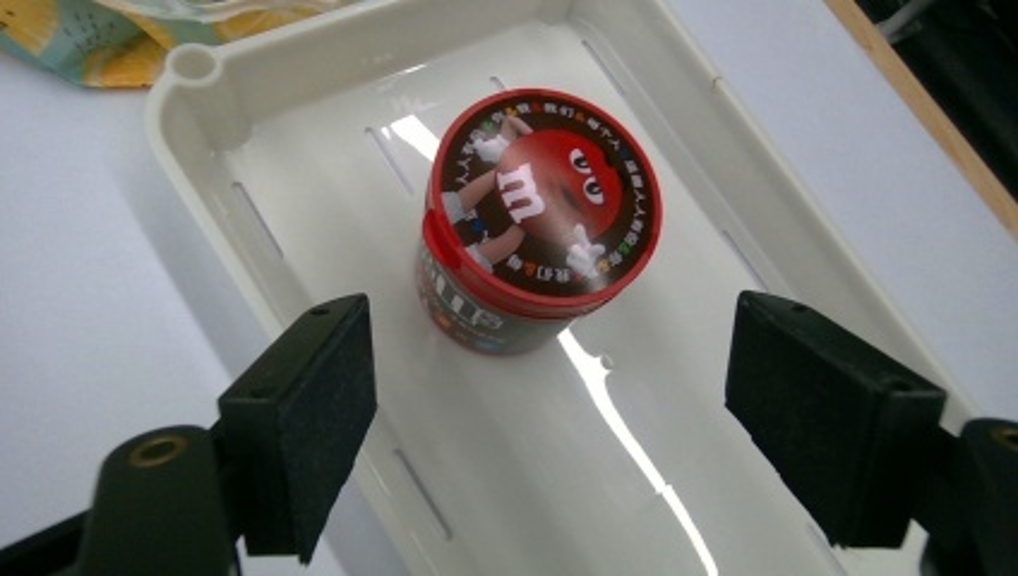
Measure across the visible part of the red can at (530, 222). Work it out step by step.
Real size ≈ 6.1 cm
Edge pixels: (428, 206), (653, 243)
Size in pixels = √((653 - 428)² + (243 - 206)²) = 228 px
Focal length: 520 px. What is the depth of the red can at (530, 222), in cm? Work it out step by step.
Depth = focal length × real size / size in pixels = 520 × 6.1 / 228 = 13.9 cm
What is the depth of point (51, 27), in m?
0.180
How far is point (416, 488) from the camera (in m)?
0.182
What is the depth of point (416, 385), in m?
0.192
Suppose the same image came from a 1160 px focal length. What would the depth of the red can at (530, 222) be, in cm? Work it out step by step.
Depth = focal length × real size / size in pixels = 1160 × 6.1 / 228 = 31.0 cm
